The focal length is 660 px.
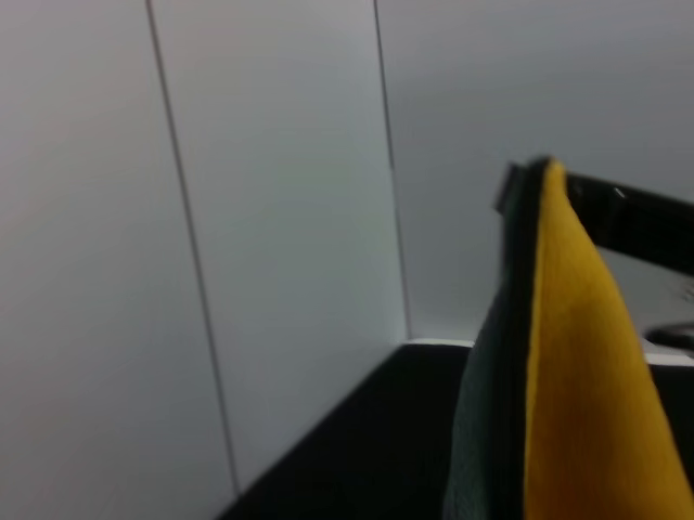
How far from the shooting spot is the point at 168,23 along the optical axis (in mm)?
506

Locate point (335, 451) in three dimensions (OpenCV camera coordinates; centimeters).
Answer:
(-0.4, 19.2, 67.4)

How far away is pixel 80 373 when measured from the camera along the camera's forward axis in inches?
17.54

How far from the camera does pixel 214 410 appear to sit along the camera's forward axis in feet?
1.832

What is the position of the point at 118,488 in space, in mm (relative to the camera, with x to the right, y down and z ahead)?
(-158, 161, 477)

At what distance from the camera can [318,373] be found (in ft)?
2.294

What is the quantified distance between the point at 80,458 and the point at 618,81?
0.637 meters

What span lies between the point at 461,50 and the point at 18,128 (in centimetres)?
52.8

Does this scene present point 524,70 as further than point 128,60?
Yes

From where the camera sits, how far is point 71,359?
43.8cm

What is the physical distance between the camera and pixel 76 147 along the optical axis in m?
0.437

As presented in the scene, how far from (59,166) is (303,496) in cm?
35.9

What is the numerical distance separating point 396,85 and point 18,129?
511 millimetres

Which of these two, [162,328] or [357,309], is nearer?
[162,328]

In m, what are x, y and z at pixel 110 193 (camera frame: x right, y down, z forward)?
(-0.159, -0.048, 0.461)

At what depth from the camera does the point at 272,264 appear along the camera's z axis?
2.053 feet

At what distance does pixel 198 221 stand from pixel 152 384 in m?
0.133

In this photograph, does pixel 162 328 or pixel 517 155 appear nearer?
pixel 162 328

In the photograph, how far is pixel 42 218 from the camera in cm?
41.7

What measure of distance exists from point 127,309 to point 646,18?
23.25 inches

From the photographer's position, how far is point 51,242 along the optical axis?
1.388 ft
